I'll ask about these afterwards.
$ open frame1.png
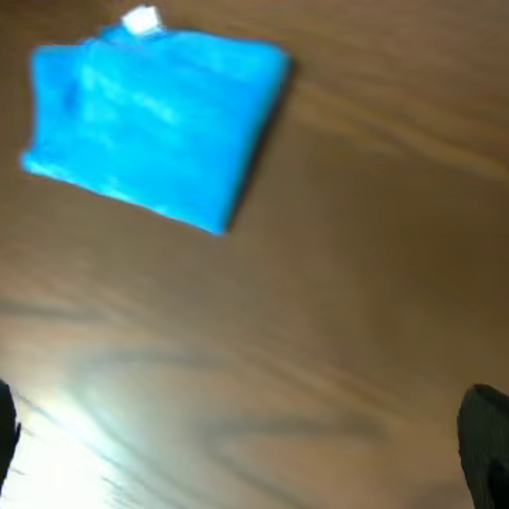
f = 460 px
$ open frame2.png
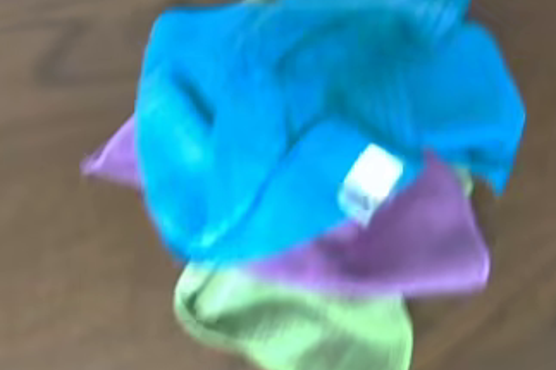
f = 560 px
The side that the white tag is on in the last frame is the right.
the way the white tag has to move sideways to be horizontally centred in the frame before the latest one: right.
